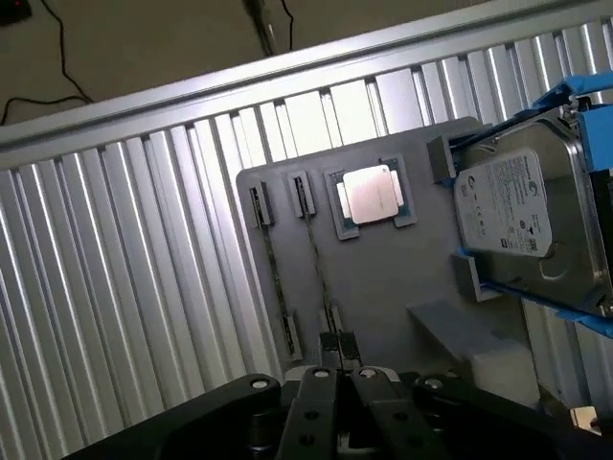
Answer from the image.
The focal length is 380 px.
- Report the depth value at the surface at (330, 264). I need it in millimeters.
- Close to 314 mm.
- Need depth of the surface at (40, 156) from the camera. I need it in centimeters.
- I'd say 33 cm.
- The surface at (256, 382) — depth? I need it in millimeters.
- Somewhere near 103 mm.
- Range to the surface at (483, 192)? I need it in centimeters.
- The camera is 25 cm from the surface at (483, 192).
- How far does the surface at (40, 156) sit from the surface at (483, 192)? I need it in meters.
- I'd say 0.36 m.
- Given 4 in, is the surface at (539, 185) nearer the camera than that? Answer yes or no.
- no
